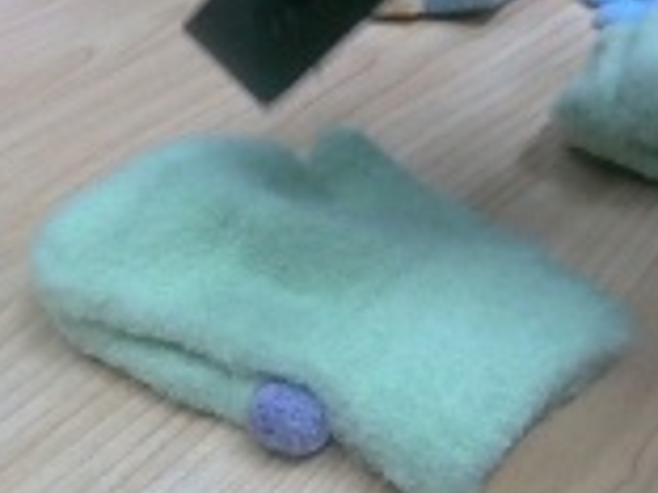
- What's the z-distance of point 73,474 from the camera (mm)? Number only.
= 169
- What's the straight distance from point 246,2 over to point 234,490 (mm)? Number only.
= 87
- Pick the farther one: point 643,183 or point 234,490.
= point 643,183
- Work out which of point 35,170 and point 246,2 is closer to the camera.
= point 246,2
